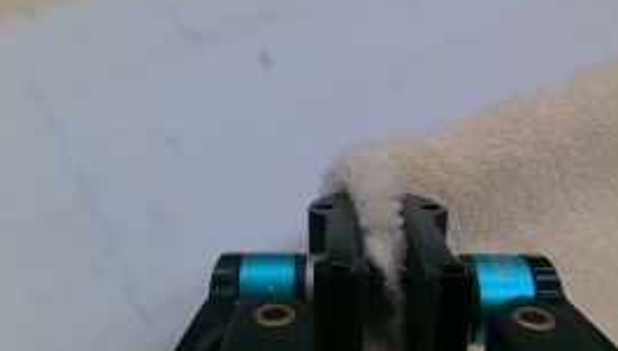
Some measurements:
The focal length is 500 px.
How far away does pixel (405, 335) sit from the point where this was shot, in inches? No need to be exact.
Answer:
Pixel (405, 335) sits about 3 inches away.
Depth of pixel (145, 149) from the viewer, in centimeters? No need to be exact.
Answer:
Its depth is about 20 centimeters.
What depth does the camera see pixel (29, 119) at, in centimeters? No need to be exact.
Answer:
I'd estimate 21 centimeters.
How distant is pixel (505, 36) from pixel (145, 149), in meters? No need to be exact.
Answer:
The distance is about 0.17 meters.
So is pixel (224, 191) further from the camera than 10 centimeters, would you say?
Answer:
yes
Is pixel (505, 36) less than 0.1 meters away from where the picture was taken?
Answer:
no
